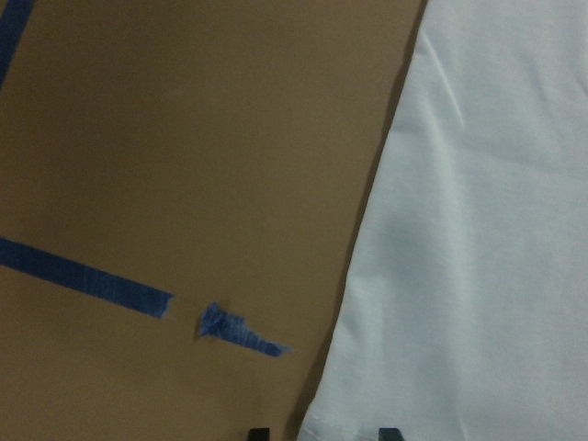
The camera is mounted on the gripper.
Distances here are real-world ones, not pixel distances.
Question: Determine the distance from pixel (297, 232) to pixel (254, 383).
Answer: About 6.0 cm

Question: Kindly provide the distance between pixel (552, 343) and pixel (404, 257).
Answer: About 6.7 cm

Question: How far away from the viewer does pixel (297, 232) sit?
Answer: About 16.6 cm

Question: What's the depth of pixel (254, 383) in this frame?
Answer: About 16.3 cm

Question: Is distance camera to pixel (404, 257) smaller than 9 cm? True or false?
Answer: False

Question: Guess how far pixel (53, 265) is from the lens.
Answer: About 16.2 cm

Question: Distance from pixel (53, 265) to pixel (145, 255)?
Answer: About 3.5 cm

